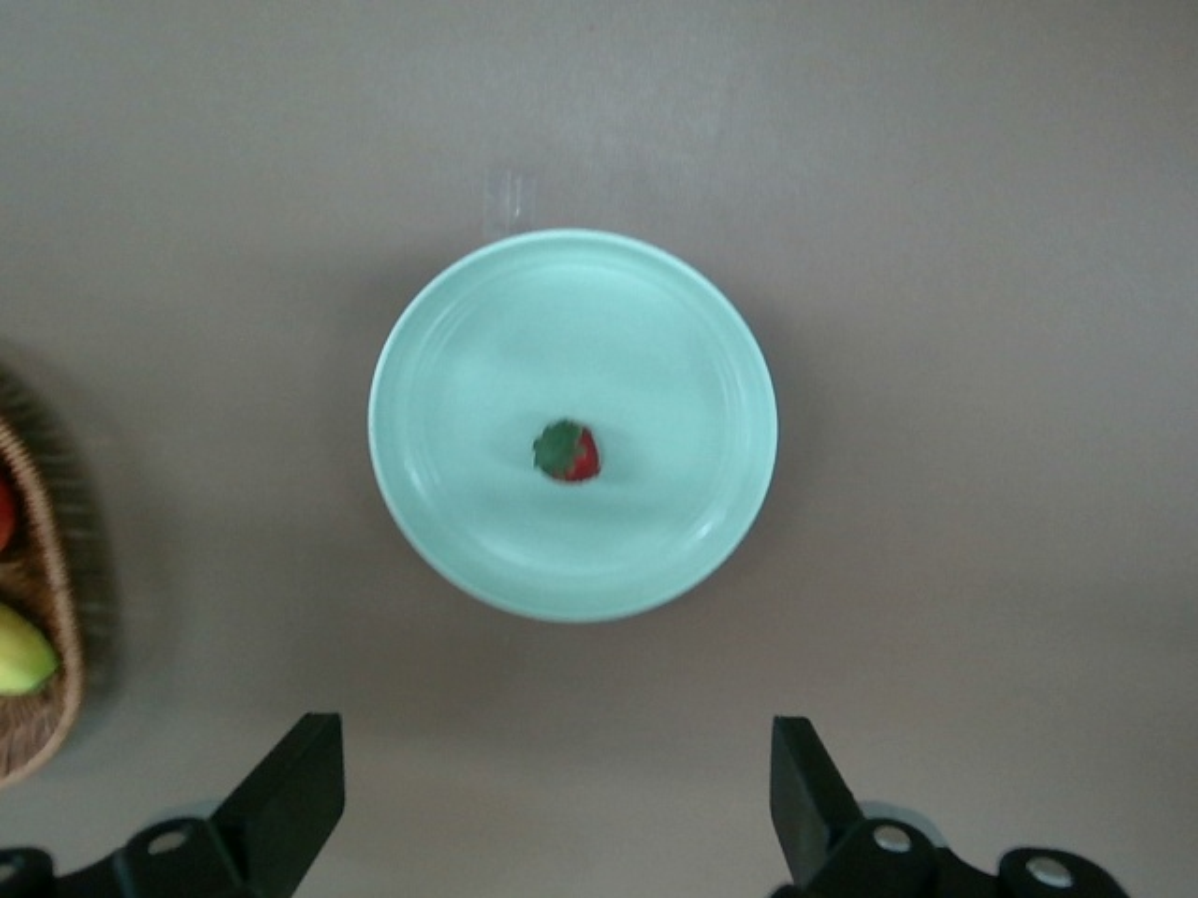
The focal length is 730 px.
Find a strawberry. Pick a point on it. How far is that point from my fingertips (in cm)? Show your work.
Where the fingertips would meet: at (559, 731), depth ≈ 16.4 cm
Strawberry: at (564, 453), depth ≈ 35.0 cm
Ahead = object depth − fingertip depth = 35.0 − 16.4 = 18.6 cm
Right of the fingertips ≈ -0.9 cm
Down from the fingertips ≈ -6.4 cm
Distance = √(ahead² + right² + down²) = √(18.6² + (-0.9)² + (-6.4)²) = 19.7 cm
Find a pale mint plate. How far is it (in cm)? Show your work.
Position in the image: (592, 328)
Opposite edges: (369, 425), (775, 425)
Size in the image = 775 − 369 = 406 px
Real size ≈ 19.6 cm
Depth = focal length × real size ÷ size in the image = 730 × 19.6 ÷ 406 = 35.2 cm
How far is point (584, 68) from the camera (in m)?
0.322
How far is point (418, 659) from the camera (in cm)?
42.1
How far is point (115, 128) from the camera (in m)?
0.328
